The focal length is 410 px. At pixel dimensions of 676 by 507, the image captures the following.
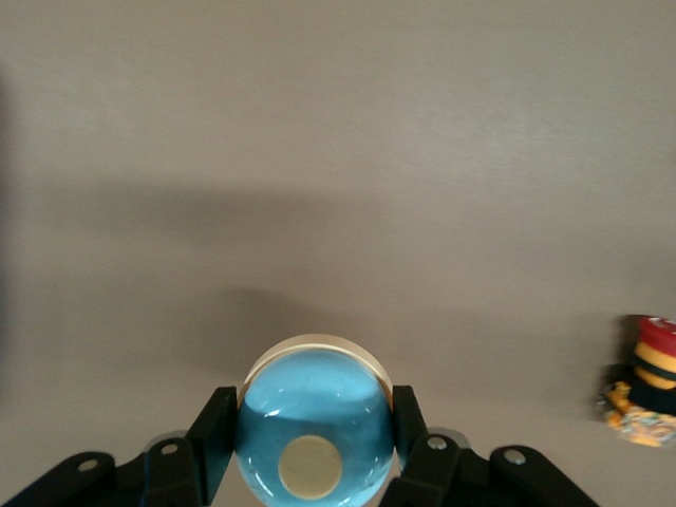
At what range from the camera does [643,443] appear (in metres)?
0.253

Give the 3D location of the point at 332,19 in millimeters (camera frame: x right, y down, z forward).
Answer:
(-5, -137, 236)

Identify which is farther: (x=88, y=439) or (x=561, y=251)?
(x=88, y=439)

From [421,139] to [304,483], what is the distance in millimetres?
194

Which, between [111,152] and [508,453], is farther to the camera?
[111,152]

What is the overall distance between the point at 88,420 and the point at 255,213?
0.642ft

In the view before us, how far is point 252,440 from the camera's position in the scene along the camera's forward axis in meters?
0.136

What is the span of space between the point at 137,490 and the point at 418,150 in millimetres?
215

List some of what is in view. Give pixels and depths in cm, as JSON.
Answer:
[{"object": "blue bell", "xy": [314, 433], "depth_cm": 13.1}]

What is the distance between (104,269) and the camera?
0.881 feet

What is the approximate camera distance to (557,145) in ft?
0.803

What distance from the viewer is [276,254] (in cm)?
26.3

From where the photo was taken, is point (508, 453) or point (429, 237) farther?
point (429, 237)

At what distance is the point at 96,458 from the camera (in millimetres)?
106

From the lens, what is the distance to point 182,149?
25.2 centimetres

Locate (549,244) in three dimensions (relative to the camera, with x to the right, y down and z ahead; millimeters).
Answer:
(132, -7, 256)

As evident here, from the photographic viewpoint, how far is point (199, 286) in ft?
0.881

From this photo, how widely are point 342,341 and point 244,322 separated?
0.132 m
